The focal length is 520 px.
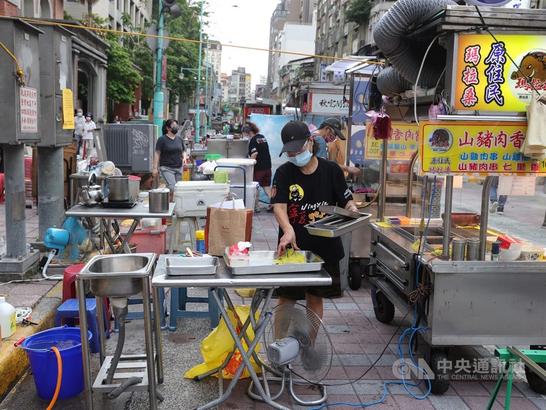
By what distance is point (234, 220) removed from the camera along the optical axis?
5.82 meters

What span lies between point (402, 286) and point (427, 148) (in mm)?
1317

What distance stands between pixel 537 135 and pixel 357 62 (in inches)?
236

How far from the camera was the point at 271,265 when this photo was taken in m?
3.48

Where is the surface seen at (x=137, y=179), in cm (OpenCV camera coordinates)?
(-169, -31, 645)

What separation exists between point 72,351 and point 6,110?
2.98 metres

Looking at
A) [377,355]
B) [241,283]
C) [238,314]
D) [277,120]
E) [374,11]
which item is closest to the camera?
[241,283]

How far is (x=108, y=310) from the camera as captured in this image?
492 cm

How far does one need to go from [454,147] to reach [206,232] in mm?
3322

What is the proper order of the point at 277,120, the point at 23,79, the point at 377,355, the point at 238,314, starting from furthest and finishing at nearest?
the point at 277,120 → the point at 23,79 → the point at 377,355 → the point at 238,314

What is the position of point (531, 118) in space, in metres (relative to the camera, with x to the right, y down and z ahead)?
(1.80, -0.60, 3.65)

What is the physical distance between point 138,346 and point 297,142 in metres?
2.34

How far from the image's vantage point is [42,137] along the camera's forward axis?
643cm

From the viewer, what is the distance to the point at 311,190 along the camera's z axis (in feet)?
13.8

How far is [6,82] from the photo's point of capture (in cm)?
535

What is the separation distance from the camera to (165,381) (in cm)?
398

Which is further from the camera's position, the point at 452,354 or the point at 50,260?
the point at 50,260

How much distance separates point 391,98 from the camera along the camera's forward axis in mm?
5548

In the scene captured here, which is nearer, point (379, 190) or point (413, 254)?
point (413, 254)

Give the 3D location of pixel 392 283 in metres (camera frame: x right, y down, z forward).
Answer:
(1.15, 0.75, 5.02)

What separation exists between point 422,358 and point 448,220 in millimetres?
1156

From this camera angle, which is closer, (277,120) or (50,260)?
(50,260)

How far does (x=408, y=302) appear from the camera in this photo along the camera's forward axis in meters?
4.45
